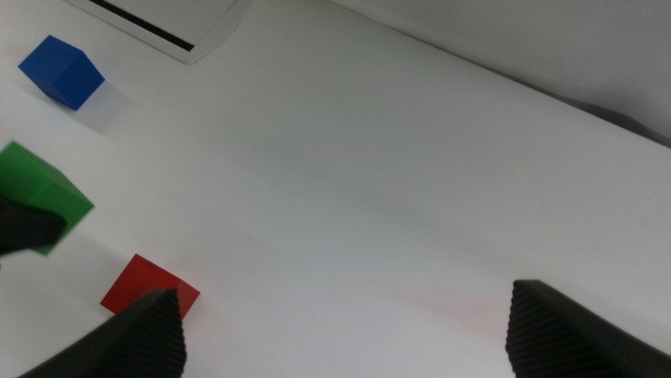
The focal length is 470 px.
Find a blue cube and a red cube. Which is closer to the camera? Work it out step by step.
Blue cube: at (57, 66), depth ≈ 48.5 cm
Red cube: at (145, 277), depth ≈ 38.5 cm
Compare the depths: 38.5 < 48.5
Answer: red cube
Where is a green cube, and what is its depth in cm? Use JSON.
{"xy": [36, 185], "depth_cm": 26.6}
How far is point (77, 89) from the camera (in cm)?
51.0
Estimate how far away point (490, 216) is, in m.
0.460
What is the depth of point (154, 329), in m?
0.100
